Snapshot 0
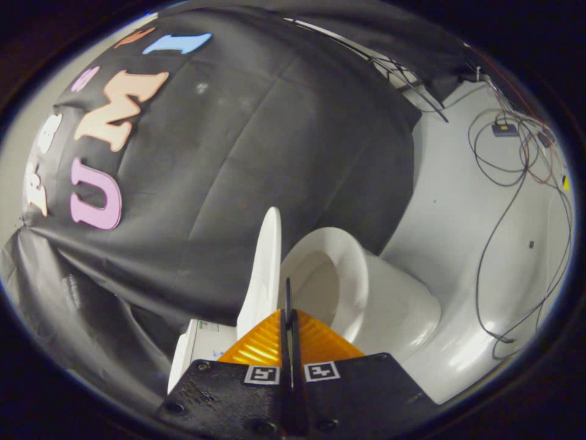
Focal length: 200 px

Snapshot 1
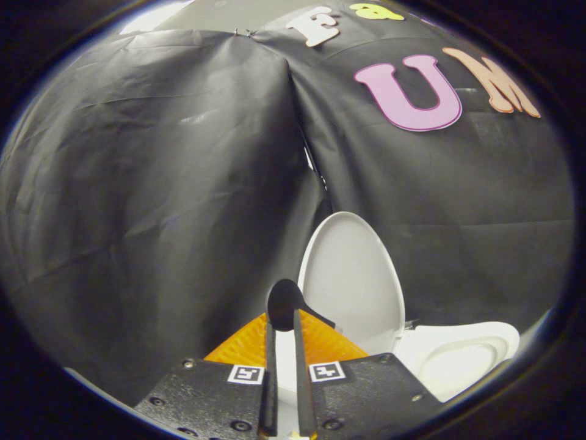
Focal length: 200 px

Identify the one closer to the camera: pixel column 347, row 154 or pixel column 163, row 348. pixel column 163, row 348
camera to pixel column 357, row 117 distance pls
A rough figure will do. 553 mm
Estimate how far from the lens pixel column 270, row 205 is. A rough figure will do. 479 mm
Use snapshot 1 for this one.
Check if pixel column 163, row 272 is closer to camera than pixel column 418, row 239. yes
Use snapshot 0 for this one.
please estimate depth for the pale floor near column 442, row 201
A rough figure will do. 410 mm
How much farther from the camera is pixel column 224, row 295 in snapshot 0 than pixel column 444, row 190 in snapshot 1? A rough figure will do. 176 mm
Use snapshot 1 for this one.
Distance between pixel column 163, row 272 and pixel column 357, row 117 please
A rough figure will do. 743 mm
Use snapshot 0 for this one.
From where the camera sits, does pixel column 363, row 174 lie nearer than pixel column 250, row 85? no
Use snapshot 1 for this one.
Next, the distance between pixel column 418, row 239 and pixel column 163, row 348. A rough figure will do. 775 mm
